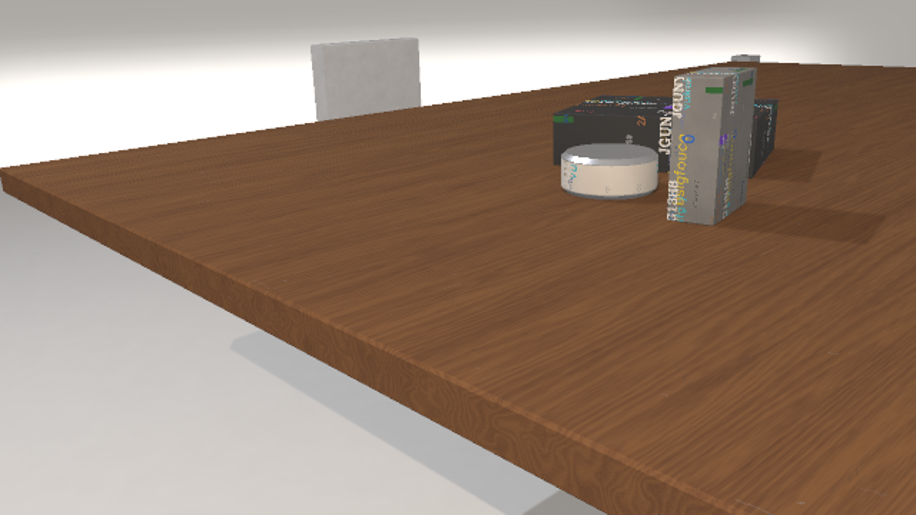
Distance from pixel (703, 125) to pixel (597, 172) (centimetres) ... 11.5
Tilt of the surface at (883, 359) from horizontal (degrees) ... 0
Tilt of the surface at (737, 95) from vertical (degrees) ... 0
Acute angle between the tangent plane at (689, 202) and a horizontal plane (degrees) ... 90
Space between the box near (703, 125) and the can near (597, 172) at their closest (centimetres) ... 4.1
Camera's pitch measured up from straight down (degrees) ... 72
